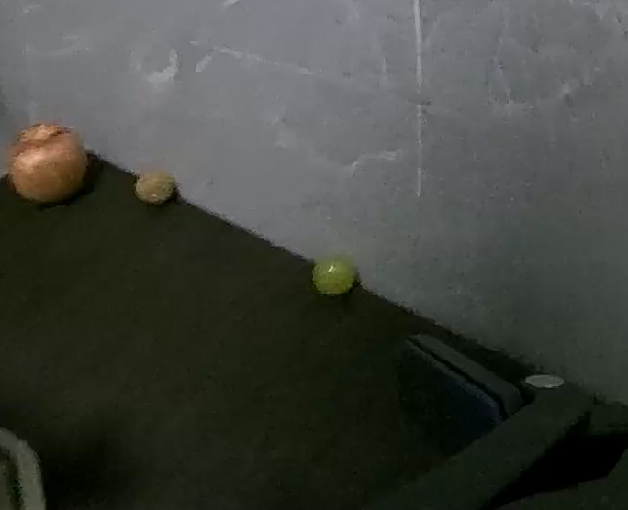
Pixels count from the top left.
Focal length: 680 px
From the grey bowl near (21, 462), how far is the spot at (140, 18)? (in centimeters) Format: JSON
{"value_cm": 28.9}

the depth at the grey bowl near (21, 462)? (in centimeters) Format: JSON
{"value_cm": 33.1}

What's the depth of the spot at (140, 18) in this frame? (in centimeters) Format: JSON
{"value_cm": 42.2}

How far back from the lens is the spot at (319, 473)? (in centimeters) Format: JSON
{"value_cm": 34.4}

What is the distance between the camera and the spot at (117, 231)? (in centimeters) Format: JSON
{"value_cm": 49.4}

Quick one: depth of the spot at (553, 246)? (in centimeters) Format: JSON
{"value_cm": 32.9}

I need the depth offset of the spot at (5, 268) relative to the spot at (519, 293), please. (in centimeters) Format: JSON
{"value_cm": 10.8}

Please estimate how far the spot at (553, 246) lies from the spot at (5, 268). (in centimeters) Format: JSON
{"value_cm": 37.4}

